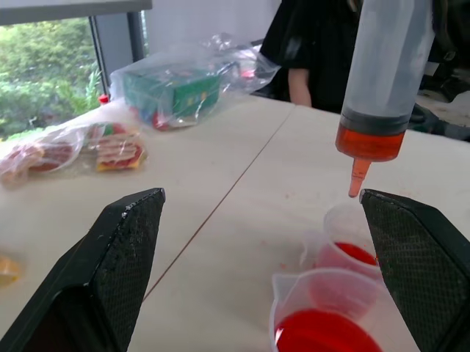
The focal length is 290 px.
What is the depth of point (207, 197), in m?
0.395
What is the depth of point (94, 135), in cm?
43.8
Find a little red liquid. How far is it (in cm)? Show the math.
Location: (312, 330)
Edges: (276, 330), (363, 330)
Span in pixels = 363 − 276 = 87 px
Real span ≈ 6.1 cm
Distance from the camera = focal length × real span / span in pixels = 290 × 6.1 / 87 = 20.3 cm
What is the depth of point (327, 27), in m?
0.844
